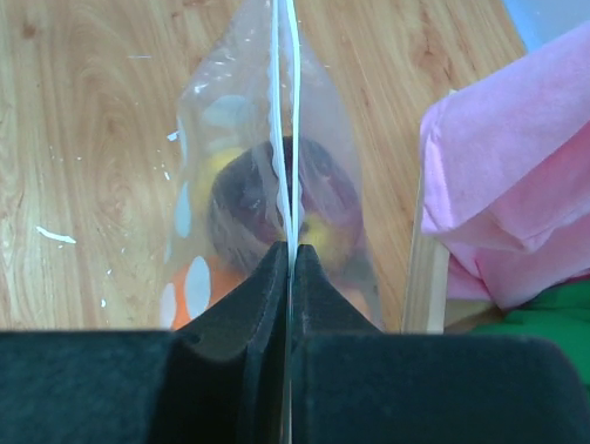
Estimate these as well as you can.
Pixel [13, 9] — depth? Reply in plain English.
From the lens, pixel [13, 9] is about 44.6cm away.

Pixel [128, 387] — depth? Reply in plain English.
From the lens, pixel [128, 387] is about 3.2cm away.

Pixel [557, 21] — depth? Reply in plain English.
From the lens, pixel [557, 21] is about 56.1cm away.

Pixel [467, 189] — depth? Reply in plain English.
From the lens, pixel [467, 189] is about 23.9cm away.

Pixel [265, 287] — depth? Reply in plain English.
From the lens, pixel [265, 287] is about 10.6cm away.

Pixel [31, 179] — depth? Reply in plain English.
From the lens, pixel [31, 179] is about 40.7cm away.

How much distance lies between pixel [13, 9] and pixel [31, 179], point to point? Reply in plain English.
As the crow flies, pixel [13, 9] to pixel [31, 179] is 18.1cm.

